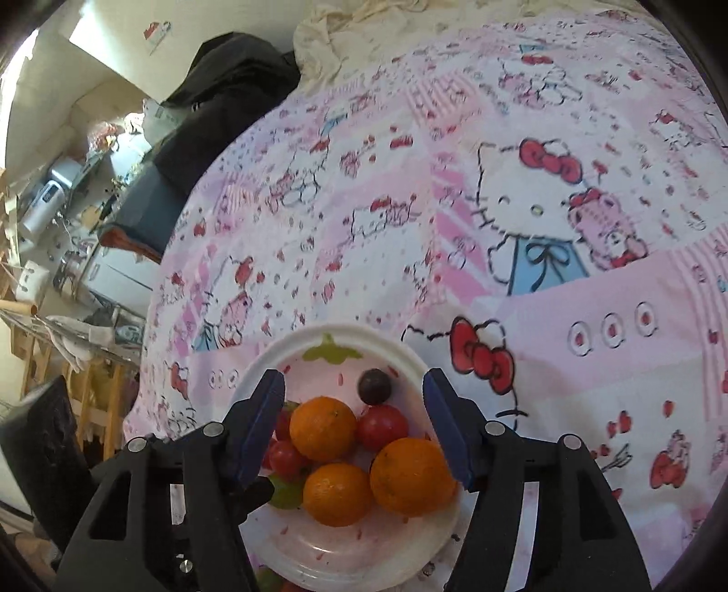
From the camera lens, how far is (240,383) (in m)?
0.219

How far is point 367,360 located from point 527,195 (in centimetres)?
15.7

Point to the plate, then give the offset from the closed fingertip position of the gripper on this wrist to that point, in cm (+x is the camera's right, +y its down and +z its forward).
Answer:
(341, 330), offset (-0.9, -1.8, 6.2)

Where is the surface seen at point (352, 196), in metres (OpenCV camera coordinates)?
(0.000, -0.106, 0.267)

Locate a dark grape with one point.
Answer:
(373, 385)

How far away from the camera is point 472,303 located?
14.3 cm

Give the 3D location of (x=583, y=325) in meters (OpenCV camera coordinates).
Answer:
(0.119, 0.012, 0.108)

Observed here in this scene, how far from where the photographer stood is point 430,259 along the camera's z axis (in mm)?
178

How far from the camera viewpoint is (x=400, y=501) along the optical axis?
10.3cm

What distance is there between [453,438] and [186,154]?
0.710 meters

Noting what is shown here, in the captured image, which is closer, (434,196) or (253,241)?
(434,196)

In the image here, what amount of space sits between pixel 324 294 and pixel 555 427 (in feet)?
0.608

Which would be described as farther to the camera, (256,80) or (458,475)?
(256,80)

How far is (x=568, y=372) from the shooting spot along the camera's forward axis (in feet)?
0.349

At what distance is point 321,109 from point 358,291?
0.462m

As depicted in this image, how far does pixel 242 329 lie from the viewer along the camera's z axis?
0.832ft

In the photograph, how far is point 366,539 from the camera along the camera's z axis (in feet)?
0.444

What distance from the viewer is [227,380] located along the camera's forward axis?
0.248 m

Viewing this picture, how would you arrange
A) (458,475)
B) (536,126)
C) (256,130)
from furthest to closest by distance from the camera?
(256,130) > (536,126) > (458,475)
